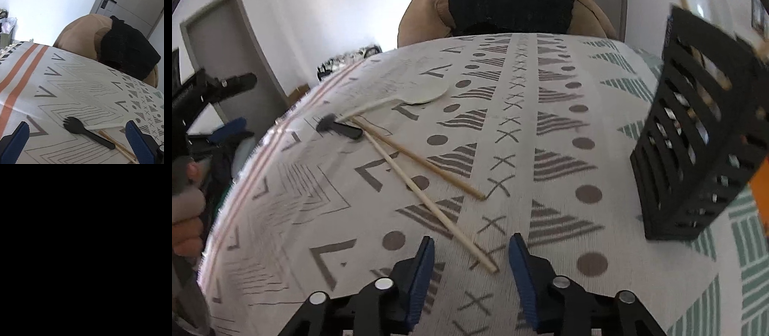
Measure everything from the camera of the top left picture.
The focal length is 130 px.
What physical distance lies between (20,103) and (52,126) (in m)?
0.069

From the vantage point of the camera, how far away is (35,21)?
1.455 meters

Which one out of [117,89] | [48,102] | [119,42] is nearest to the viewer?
[48,102]

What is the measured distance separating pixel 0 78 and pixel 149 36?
1848 mm

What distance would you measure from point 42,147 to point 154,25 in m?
1.890

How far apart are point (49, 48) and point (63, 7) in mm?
1237

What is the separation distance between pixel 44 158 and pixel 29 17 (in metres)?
1.676

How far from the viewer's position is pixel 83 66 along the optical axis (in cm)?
40.1

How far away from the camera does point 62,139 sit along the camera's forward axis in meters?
0.197

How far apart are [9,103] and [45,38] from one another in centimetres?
158.4

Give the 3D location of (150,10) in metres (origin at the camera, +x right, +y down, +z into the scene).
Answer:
(0.904, -0.949, 1.333)

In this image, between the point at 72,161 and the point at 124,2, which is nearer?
the point at 72,161

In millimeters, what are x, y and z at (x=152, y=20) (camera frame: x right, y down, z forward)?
(959, -837, 1428)

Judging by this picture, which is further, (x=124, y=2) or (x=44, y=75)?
(x=124, y=2)

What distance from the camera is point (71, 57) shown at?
1.373 ft

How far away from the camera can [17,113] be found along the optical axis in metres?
0.193

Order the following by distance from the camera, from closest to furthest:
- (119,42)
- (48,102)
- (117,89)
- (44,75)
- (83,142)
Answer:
(83,142) < (48,102) < (44,75) < (117,89) < (119,42)

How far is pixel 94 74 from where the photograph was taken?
394 mm

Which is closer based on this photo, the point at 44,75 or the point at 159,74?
the point at 44,75

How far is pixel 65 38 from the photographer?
0.490m

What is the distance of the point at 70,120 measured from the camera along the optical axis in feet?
0.739

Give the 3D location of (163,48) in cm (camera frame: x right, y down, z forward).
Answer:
(95.8, -39.3, 125.5)

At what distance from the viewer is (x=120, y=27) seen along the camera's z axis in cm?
50.9
